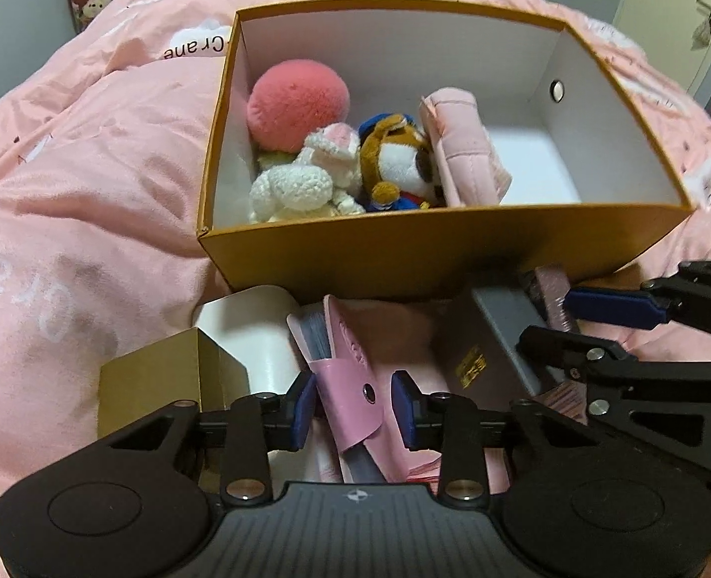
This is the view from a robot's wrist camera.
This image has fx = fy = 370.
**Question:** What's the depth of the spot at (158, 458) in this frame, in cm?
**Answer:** ~6.3 centimeters

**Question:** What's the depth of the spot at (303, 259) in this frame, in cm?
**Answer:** ~17.1 centimeters

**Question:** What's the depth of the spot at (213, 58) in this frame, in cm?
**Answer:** ~32.5 centimeters

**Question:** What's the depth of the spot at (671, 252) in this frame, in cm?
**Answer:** ~21.8 centimeters

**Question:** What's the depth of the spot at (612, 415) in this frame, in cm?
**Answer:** ~8.7 centimeters

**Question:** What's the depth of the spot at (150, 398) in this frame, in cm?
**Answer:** ~11.9 centimeters

